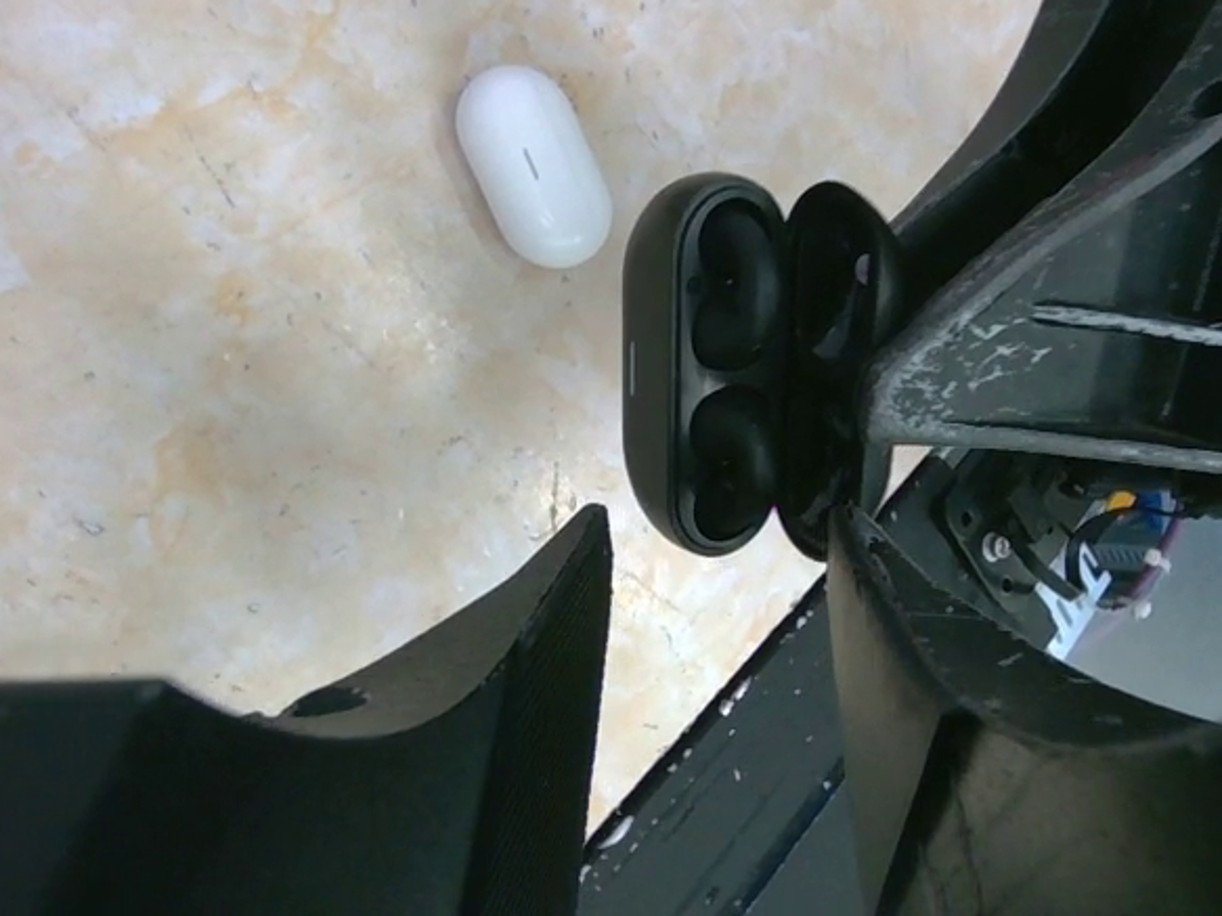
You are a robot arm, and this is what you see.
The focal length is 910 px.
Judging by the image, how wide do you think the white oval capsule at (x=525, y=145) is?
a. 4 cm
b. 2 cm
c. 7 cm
a
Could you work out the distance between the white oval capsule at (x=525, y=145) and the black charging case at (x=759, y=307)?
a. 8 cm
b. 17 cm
b
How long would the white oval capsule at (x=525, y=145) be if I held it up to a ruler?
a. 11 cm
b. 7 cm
b
